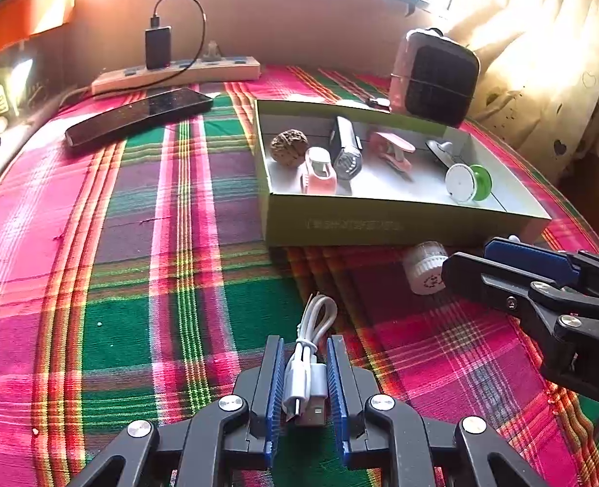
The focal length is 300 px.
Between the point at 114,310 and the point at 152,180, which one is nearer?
the point at 114,310

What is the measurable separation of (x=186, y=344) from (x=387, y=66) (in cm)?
65.7

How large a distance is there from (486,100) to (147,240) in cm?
76.9

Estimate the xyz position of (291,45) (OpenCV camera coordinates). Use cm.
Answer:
(-1.7, -38.4, 49.1)

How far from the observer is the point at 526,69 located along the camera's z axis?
458 millimetres

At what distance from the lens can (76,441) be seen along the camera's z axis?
0.252ft

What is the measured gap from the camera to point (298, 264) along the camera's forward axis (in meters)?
0.159

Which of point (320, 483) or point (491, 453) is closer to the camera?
point (491, 453)

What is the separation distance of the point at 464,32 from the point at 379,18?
7.32 inches

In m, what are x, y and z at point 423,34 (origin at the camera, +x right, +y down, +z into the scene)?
(0.147, -0.258, 0.279)

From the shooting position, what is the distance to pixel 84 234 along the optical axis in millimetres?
152

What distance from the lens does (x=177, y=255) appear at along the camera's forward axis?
0.152 meters

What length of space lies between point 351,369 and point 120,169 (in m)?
0.217

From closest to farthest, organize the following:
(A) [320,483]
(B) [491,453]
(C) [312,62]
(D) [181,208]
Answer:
1. (B) [491,453]
2. (A) [320,483]
3. (D) [181,208]
4. (C) [312,62]

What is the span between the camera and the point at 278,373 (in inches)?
3.61

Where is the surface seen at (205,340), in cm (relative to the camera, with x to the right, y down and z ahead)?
(-4.1, 4.2, 12.2)

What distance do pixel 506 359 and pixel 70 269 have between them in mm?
253

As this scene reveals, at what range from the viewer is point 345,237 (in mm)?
165

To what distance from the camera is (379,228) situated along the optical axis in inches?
6.48

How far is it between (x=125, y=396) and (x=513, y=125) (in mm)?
911

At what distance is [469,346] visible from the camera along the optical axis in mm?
137

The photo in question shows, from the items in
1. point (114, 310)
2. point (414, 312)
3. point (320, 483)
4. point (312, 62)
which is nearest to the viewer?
point (320, 483)

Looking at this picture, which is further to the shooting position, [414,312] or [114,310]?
[414,312]
